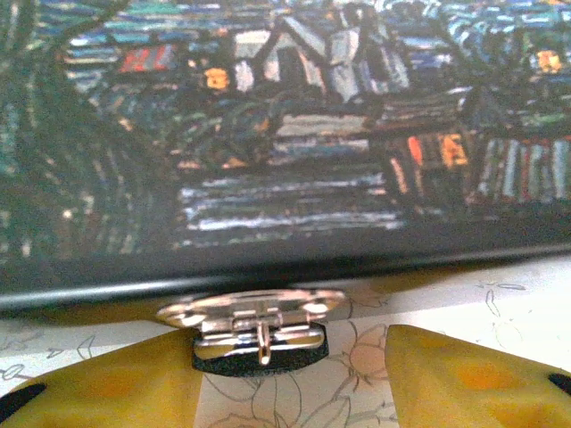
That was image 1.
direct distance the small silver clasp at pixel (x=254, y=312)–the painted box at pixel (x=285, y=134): 37 mm
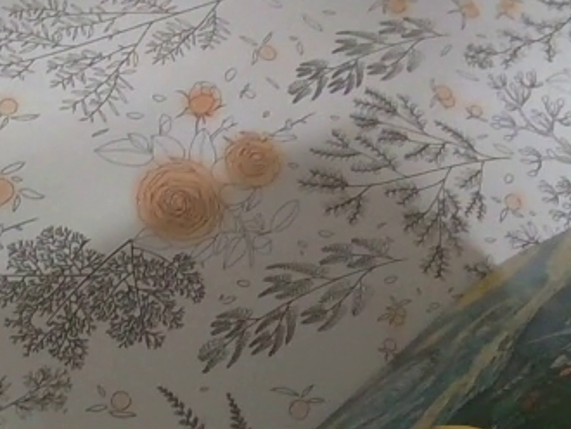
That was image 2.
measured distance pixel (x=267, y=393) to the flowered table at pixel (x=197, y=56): 168 mm
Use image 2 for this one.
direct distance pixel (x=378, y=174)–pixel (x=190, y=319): 121 mm
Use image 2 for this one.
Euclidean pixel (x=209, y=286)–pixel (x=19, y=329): 80 mm
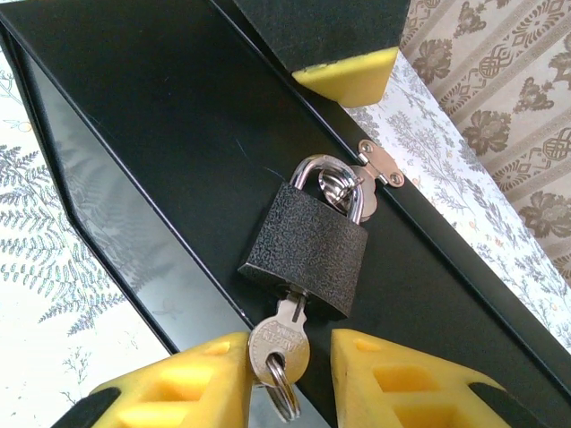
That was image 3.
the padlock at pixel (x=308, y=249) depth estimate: 96 mm
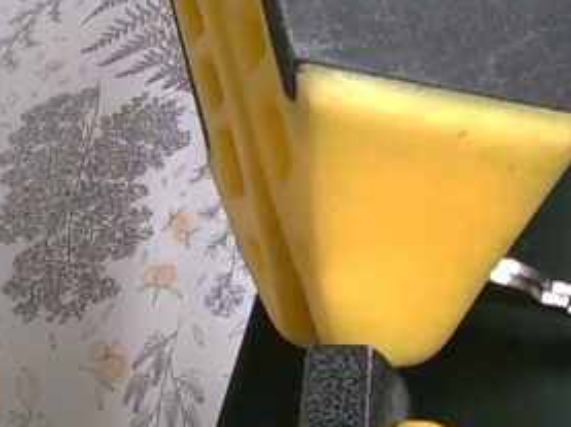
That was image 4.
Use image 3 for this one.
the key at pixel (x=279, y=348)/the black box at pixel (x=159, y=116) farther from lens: the black box
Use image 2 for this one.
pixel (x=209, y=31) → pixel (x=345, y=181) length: 104 mm
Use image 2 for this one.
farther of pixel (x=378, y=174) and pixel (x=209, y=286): pixel (x=378, y=174)
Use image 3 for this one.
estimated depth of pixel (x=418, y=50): 558 mm
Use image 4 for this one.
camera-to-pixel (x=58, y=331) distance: 362 mm
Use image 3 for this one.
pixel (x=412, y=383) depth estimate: 72 mm
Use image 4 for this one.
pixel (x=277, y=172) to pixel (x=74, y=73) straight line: 403 mm
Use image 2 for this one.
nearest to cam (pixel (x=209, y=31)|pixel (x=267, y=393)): pixel (x=267, y=393)
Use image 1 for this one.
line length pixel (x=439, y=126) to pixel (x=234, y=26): 45 mm
